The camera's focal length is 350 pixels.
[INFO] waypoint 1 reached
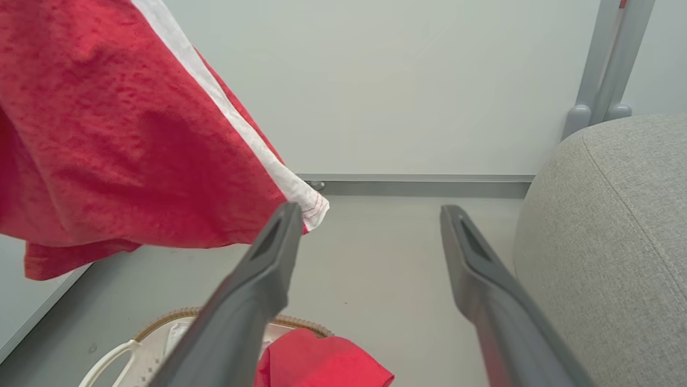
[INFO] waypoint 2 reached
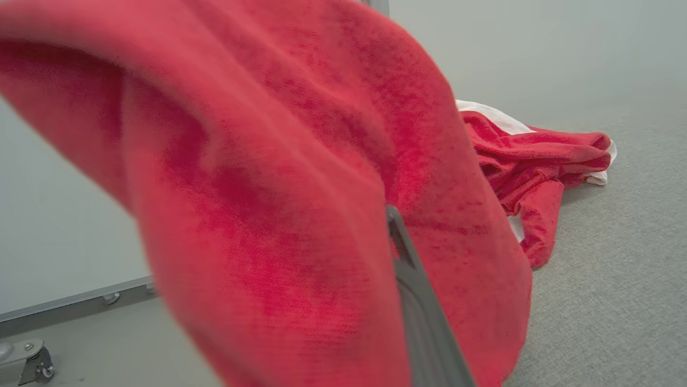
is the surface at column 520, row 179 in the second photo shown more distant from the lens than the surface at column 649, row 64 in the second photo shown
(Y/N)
N.
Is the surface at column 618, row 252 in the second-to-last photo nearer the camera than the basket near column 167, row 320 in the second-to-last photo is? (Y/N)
Y.
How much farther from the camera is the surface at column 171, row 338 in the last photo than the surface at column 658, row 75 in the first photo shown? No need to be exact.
18cm.
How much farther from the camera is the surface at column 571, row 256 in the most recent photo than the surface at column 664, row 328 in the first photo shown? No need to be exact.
7cm.
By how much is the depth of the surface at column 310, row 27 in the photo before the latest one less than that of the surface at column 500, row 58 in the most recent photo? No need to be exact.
14cm.
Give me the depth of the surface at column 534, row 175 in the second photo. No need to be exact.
About 31cm.
